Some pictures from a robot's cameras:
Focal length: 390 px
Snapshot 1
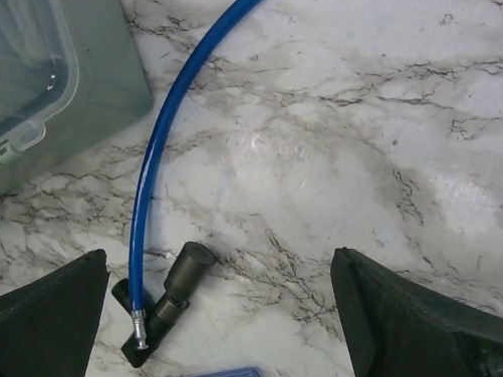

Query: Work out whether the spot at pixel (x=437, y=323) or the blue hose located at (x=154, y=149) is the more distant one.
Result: The blue hose located at (x=154, y=149)
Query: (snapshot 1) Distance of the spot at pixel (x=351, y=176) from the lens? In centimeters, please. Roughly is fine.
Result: 29 cm
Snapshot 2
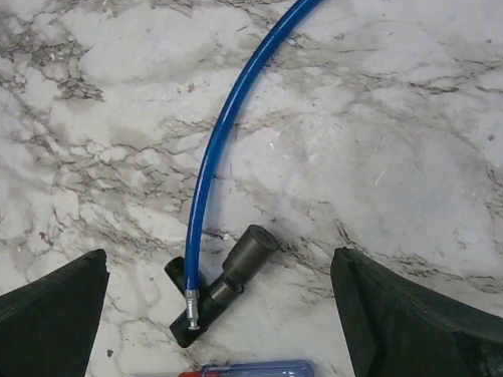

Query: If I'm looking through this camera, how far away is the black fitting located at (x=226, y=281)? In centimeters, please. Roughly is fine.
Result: 31 cm
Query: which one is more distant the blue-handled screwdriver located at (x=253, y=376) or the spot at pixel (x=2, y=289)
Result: The spot at pixel (x=2, y=289)
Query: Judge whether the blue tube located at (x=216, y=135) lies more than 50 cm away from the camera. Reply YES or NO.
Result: NO
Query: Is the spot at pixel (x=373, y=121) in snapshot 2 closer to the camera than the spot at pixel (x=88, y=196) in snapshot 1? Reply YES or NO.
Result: YES
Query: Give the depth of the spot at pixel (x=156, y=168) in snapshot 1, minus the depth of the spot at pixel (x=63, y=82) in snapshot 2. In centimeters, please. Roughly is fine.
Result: -8 cm
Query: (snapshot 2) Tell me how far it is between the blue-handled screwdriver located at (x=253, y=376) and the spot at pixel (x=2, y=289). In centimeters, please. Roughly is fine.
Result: 35 cm
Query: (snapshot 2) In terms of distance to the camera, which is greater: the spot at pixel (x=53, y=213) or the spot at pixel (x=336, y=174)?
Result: The spot at pixel (x=53, y=213)
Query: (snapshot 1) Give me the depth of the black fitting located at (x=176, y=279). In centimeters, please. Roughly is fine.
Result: 30 cm
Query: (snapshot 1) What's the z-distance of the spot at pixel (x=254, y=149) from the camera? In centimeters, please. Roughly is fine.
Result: 31 cm
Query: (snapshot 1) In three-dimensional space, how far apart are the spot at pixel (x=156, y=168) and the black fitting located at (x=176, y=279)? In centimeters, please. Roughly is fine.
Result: 10 cm
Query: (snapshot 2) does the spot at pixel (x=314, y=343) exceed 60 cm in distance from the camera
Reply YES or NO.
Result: NO
